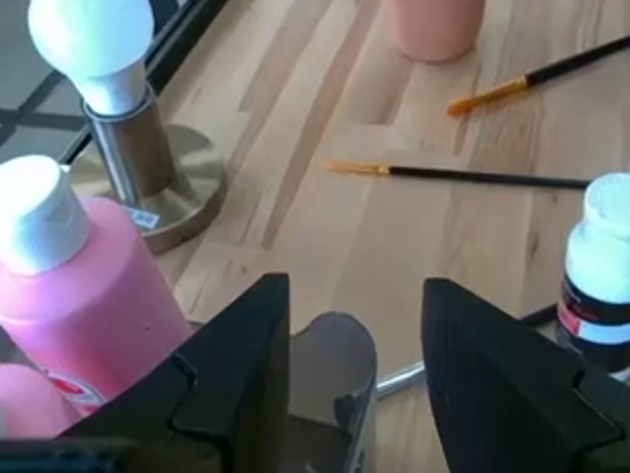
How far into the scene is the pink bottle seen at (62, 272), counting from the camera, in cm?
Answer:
19.1 cm.
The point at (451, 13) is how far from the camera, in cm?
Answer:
43.0 cm.
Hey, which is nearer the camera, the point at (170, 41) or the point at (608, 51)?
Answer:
The point at (608, 51).
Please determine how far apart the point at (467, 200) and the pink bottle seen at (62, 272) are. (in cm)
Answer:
24.2 cm.
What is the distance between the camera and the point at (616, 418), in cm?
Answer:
6.3 cm.
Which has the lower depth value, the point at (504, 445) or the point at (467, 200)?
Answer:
The point at (504, 445).
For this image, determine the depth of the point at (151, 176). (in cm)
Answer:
37.9 cm.
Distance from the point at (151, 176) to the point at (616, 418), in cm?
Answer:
34.3 cm.
